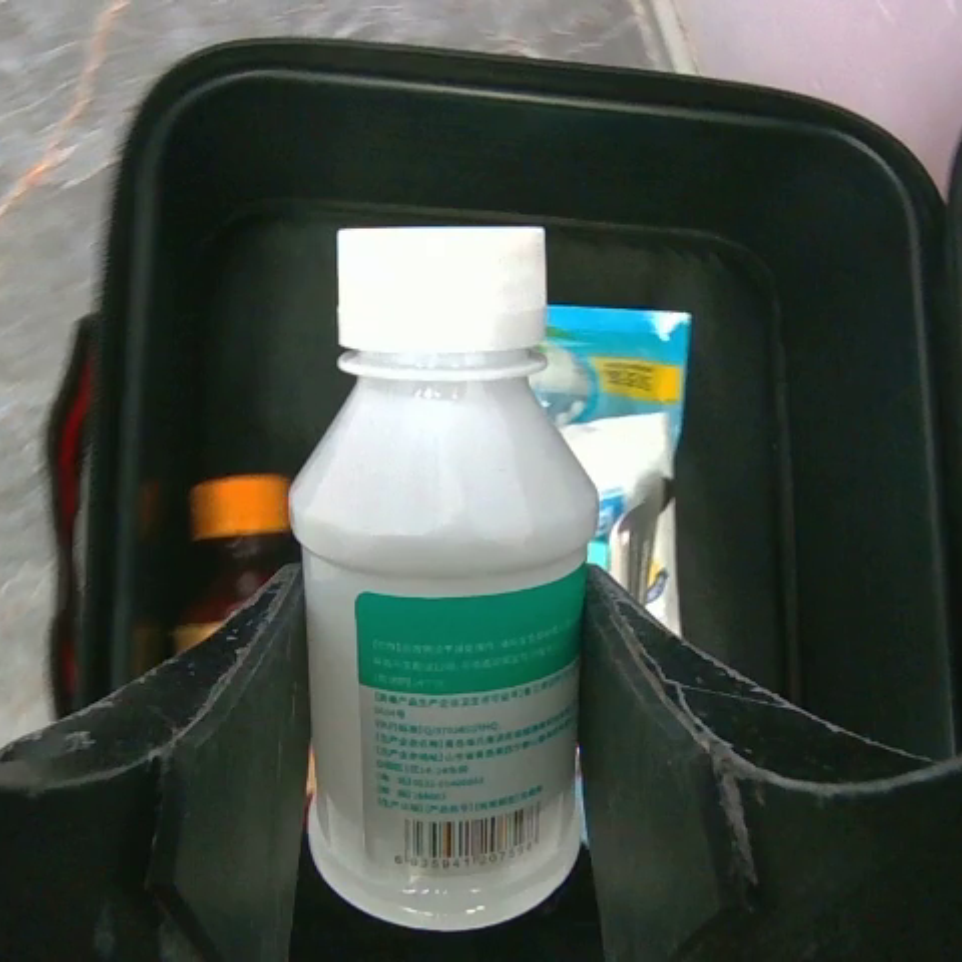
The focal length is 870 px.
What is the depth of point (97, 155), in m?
0.295
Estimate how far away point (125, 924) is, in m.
0.062
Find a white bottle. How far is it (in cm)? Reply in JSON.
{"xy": [443, 492], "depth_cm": 10.7}
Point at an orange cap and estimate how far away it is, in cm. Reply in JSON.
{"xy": [237, 502], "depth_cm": 24.5}
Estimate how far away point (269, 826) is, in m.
0.101
